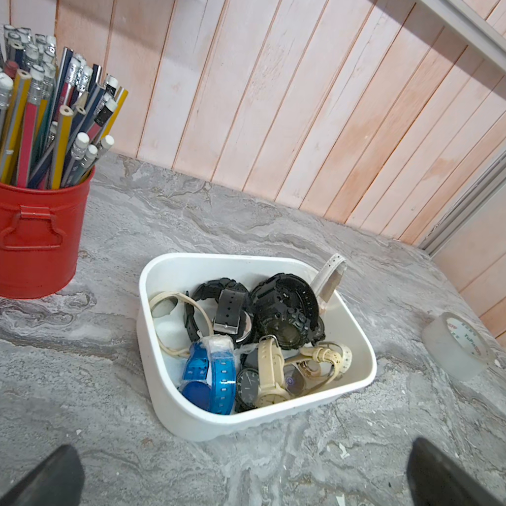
What's the spacing between the jaw tips and the red pencil cup at (x=20, y=227)? Answer: 240 mm
left/right distance from the fingertips to the storage box at (x=175, y=270) Answer: 68 mm to the left
Moving forward 100 mm along where it's aimed, does the hand stay short of the storage box at (x=175, y=270)? Answer yes or no. Answer: yes
